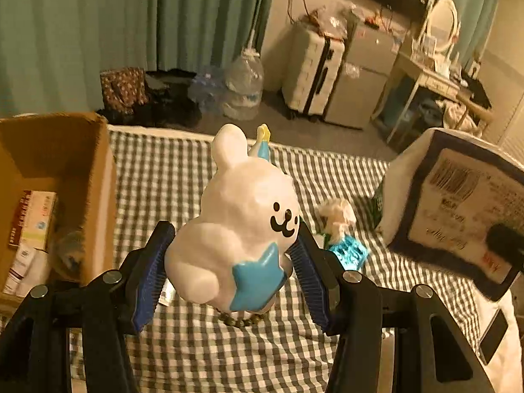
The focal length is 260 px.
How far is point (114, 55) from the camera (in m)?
1.460
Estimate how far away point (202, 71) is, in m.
1.726
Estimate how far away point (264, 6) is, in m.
1.668
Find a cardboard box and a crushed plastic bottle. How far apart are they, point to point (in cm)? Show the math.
Cardboard box: pixel (61, 154), depth: about 37.3 cm
Crushed plastic bottle: pixel (244, 80), depth: about 151.7 cm
Offset in the image plane: about 60.0 cm
Depth offset = 151.7 - 37.3 = 114.4 cm
Total distance = sqrt(offset in the image plane^2 + depth offset^2) = sqrt(60.0^2 + 114.4^2) = 129.2 cm
